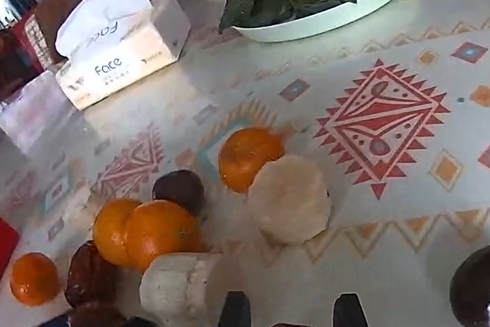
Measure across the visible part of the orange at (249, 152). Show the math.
Actual span ≈ 3.3 cm
Edges: (222, 179), (271, 131)
Span in the image = sqrt((271 - 222)^2 + (179 - 131)^2) = 69 px
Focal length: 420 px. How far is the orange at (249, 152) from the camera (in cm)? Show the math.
Distance = focal length * actual span / span in the image = 420 * 3.3 / 69 = 20.1 cm
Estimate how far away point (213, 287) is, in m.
0.143
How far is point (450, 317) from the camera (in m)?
0.129
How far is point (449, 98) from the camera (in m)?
0.199
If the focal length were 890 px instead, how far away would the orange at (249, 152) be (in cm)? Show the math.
Distance = focal length * actual span / span in the image = 890 * 3.3 / 69 = 42.6 cm
